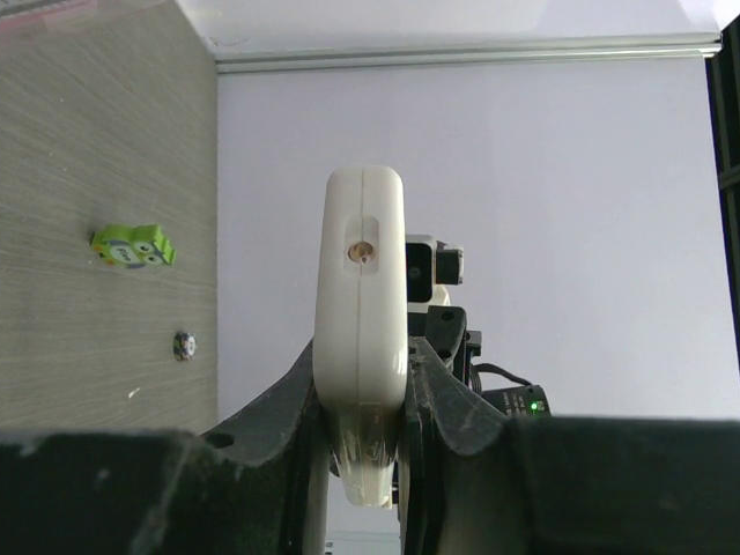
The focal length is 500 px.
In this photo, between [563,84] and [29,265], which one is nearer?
[29,265]

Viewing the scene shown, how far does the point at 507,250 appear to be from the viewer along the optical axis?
89.8 centimetres

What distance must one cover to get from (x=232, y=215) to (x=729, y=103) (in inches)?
105.11

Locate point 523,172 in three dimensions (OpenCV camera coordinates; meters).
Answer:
(0.282, -0.192, 0.910)

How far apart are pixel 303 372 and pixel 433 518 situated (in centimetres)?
4.5

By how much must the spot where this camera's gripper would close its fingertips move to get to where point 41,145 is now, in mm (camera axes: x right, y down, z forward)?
(-285, -133, 285)

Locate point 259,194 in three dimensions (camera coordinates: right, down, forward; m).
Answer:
(-0.201, -0.151, 0.916)

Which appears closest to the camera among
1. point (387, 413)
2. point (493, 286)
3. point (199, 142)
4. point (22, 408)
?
point (387, 413)

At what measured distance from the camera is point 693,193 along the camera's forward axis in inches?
35.27

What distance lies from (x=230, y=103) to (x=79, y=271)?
555 millimetres

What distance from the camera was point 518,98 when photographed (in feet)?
3.027

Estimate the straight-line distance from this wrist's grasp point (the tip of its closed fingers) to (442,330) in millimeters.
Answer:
138

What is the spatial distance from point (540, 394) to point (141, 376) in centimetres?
46.3

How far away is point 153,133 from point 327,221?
0.632 m

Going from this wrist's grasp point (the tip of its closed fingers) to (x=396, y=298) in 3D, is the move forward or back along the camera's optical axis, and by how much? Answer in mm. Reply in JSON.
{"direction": "back", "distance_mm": 54}

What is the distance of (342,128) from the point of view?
0.929m

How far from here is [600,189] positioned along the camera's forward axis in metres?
0.902

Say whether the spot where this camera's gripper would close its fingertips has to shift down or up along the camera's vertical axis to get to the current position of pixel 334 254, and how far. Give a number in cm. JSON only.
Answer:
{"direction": "up", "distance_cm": 2.3}

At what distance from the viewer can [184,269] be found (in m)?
0.728

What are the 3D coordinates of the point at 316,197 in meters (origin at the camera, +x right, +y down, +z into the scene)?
(-0.098, -0.147, 0.916)

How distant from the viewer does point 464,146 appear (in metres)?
0.919

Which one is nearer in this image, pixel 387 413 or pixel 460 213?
pixel 387 413

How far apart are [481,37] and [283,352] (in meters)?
0.669

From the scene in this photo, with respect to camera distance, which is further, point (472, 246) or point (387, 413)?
point (472, 246)

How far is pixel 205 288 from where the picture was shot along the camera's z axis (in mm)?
810

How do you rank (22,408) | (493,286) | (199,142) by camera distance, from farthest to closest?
1. (493,286)
2. (199,142)
3. (22,408)

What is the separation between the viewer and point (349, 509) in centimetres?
86.6
